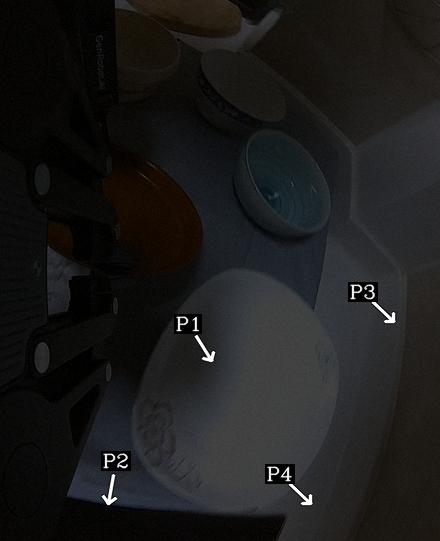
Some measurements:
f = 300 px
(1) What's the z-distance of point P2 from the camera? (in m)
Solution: 0.168 meters from the camera.
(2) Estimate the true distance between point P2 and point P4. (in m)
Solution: About 0.244 meters apart.
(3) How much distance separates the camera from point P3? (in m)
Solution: I'd estimate 0.374 meters.
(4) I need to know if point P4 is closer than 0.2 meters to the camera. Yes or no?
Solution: No
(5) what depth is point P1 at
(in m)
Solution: I'd say 0.248 meters.
